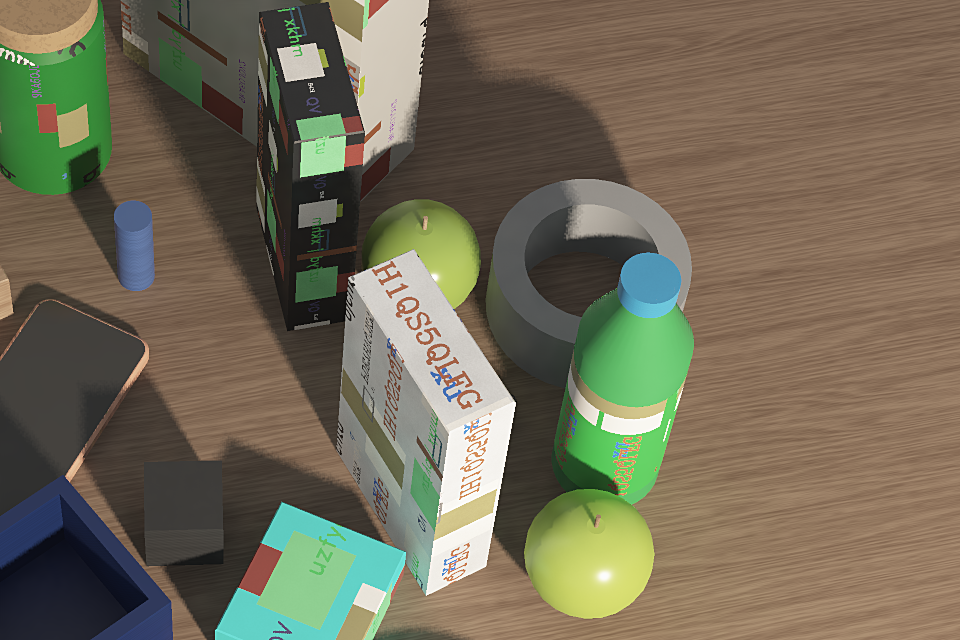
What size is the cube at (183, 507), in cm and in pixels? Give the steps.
Actual size ≈ 5.5 cm
Opposite edges: (183, 461), (183, 564)
Apparent size = 564 − 461 = 103 px
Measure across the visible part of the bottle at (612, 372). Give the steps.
Actual size ≈ 5.8 cm
Opposite edges: (571, 364), (682, 387)
Apparent size = √((682 − 571)² + (387 − 364)²) = 113 px
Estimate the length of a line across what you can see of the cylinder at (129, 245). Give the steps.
Actual size ≈ 2.0 cm
Opposite edges: (116, 246), (152, 245)
Apparent size = √((152 − 116)² + (246 − 245)²) = 36 px
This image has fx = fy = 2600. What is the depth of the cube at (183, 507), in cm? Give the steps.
Depth = focal length × actual size / apparent size = 2600 × 5.5 / 103 = 138.8 cm
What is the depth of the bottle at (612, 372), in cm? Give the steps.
Depth = focal length × actual size / apparent size = 2600 × 5.8 / 113 = 133.5 cm
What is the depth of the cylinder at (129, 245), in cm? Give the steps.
Depth = focal length × actual size / apparent size = 2600 × 2.0 / 36 = 144.4 cm
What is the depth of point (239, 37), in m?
1.45
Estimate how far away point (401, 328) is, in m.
1.26
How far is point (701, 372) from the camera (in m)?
1.47
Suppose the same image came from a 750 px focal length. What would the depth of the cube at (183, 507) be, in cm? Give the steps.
Depth = focal length × actual size / apparent size = 750 × 5.5 / 103 = 40.0 cm
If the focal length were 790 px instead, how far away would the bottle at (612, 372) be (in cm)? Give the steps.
Depth = focal length × actual size / apparent size = 790 × 5.8 / 113 = 40.5 cm
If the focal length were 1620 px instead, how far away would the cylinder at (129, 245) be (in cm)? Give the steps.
Depth = focal length × actual size / apparent size = 1620 × 2.0 / 36 = 90.0 cm
